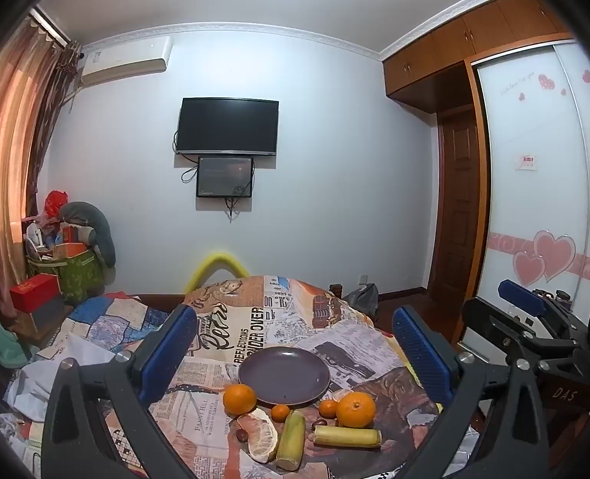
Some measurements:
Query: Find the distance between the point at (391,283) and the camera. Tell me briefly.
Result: The range from the camera to the point at (391,283) is 226.2 centimetres.
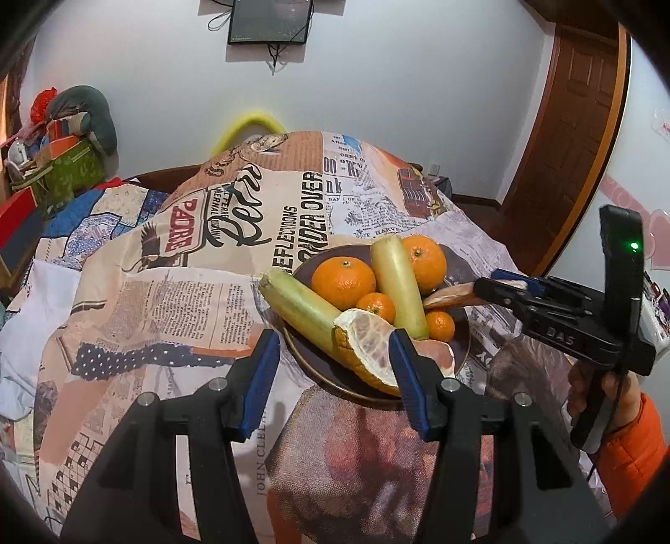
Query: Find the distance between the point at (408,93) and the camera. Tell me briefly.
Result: The range from the camera to the point at (408,93) is 126.9 centimetres.
